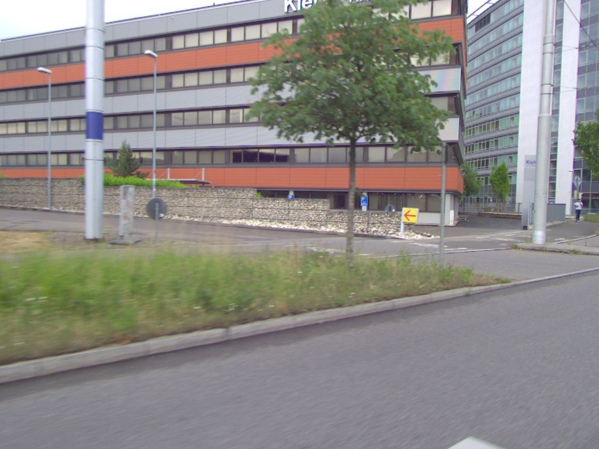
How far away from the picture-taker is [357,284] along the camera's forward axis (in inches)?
317

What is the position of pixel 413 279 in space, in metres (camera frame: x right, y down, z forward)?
(2.11, 0.98, 8.84)

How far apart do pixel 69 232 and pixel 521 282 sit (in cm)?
1267

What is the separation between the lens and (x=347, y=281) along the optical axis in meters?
8.12

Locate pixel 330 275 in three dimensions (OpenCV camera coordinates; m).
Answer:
(0.54, 0.86, 8.17)

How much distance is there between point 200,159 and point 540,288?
42285mm

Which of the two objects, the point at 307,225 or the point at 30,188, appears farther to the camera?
the point at 30,188

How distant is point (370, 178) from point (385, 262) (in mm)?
32962

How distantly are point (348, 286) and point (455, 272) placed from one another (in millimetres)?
3181

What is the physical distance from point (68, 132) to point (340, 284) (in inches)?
2180

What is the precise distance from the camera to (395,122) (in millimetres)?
8310

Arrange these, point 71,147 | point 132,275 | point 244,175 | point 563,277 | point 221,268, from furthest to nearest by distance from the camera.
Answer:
point 71,147 > point 244,175 > point 563,277 > point 221,268 > point 132,275

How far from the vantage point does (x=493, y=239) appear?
20.5m

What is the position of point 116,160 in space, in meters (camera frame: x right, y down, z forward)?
(-18.37, -6.15, 45.84)

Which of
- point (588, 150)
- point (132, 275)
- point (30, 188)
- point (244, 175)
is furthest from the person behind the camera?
point (244, 175)

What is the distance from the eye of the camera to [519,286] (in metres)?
10.3

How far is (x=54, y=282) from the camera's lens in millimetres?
5575

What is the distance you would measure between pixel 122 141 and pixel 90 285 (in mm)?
44666

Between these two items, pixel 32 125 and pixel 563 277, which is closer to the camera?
pixel 563 277

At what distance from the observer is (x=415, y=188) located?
1599 inches

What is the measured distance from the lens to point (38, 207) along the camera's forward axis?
94.6 ft

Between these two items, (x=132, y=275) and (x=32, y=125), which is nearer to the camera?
(x=132, y=275)

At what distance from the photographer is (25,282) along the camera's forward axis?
5.83 metres
